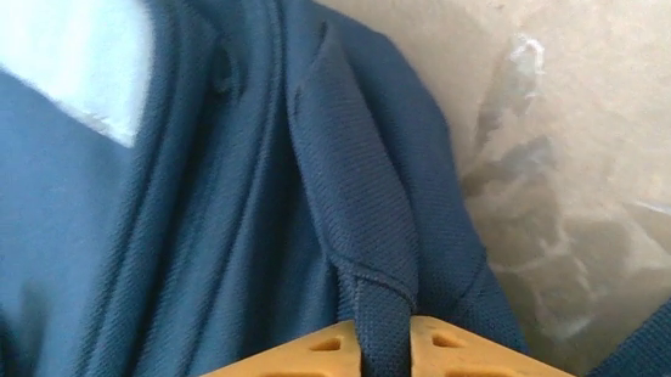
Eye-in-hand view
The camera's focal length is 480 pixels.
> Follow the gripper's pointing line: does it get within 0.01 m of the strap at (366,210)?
No
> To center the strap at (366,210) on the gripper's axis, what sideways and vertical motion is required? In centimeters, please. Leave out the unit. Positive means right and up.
[-0.5, 2.4]
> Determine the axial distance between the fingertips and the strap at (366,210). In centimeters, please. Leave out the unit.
0.9
